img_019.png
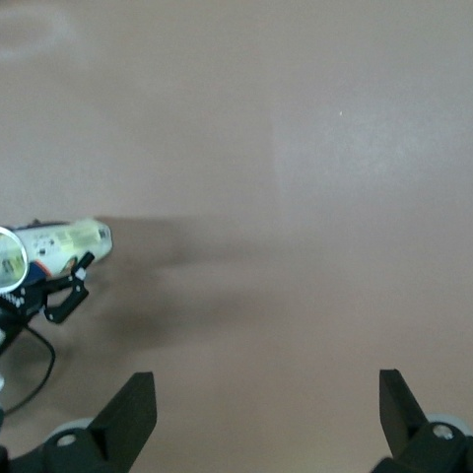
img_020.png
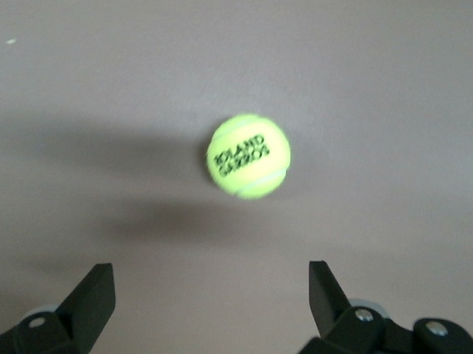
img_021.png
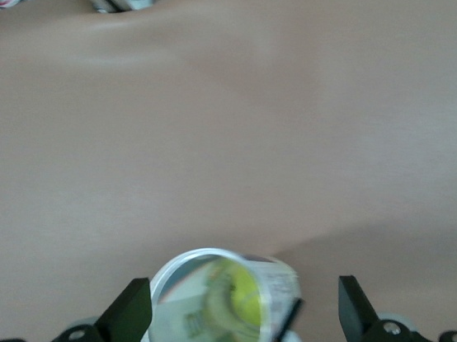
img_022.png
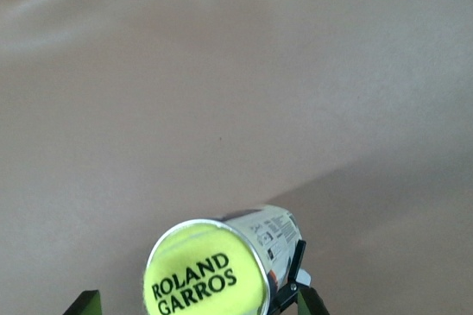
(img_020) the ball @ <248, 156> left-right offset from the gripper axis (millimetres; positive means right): +23
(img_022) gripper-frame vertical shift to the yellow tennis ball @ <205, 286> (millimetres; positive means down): -7
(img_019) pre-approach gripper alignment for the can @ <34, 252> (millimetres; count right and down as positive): -284, -11
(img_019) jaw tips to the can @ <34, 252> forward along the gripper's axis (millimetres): 278
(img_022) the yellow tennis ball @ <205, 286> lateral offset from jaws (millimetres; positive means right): +3
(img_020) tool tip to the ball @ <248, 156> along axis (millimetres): 93
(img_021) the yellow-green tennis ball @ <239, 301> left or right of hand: left
